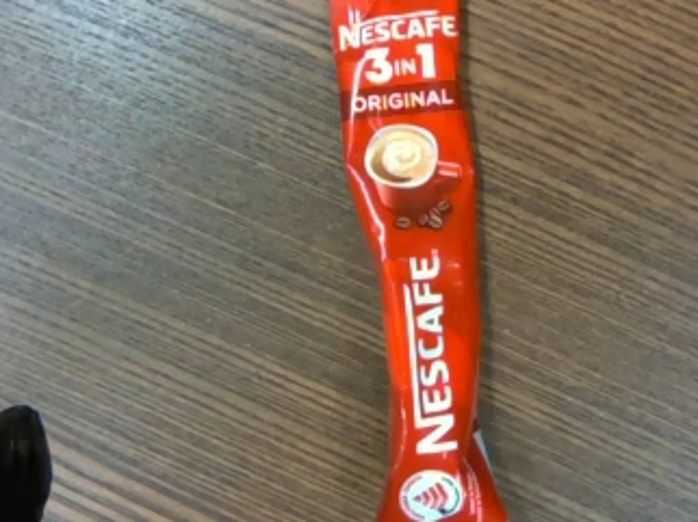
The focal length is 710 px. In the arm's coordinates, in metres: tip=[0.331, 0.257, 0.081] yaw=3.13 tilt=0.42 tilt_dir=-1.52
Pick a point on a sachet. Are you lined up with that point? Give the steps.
Sachet: at (408, 267)
Going straight down, the gripper lands at: (395, 329)
Gap right in the picture ~ 0.003 m
Gap up in the picture ~ 0.015 m
Picture right, in the arm's axes = (cos(yaw), sin(yaw)) = (cos(3.13), sin(3.13)) = (-1.000, 0.012)
Picture up, in the arm's axes = (-sin(yaw), cos(yaw)) = (-0.012, -1.000)
Move = gap right * picture right + gap up * picture up = 0.003 * (-1.000, 0.012) + 0.015 * (-0.012, -1.000) = (-0.003, -0.015) m
Goal = tip + move = (0.331, 0.257) + (-0.003, -0.015) = (0.328, 0.242) m
Distance to move = sqrt((-0.003)**2 + (-0.015)**2) = 0.015 m
Lined up (within 0.02 m)? 0.015 < 0.02, so yes
